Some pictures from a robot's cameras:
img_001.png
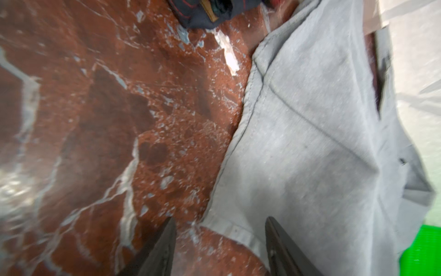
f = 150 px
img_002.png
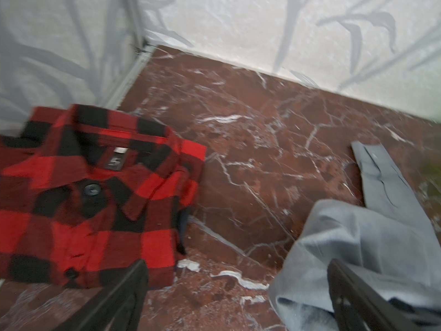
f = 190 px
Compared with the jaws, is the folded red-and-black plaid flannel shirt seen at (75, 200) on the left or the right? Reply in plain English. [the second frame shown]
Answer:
Should be left.
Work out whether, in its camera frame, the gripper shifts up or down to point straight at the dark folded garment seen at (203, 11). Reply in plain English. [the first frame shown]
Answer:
It has to go up to point at the dark folded garment seen at (203, 11).
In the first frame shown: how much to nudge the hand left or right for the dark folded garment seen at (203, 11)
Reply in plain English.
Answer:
For the dark folded garment seen at (203, 11): 0.9 cm to the left.
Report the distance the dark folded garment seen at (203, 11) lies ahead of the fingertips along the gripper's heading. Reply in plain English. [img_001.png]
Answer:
Looks like 6.0 cm.
